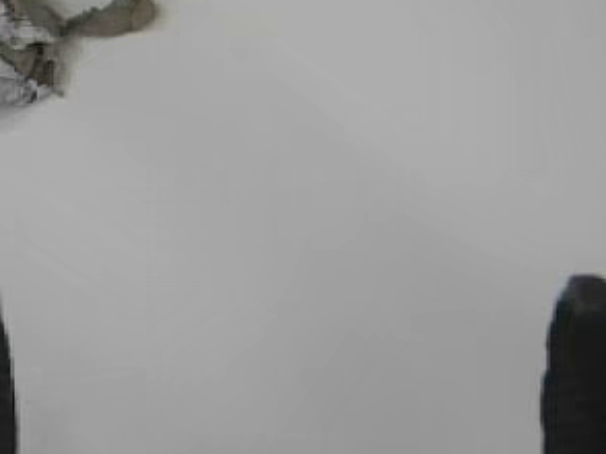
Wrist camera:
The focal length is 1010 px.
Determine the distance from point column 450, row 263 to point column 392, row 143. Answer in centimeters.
Roughly 4.0 cm.
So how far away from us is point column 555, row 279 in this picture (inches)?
Roughly 12.1 in.
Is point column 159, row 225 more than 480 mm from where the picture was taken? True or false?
False.
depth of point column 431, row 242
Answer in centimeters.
Roughly 31.1 cm.
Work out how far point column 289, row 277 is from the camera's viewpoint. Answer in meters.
Roughly 0.314 m.
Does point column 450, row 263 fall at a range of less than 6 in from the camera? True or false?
False.
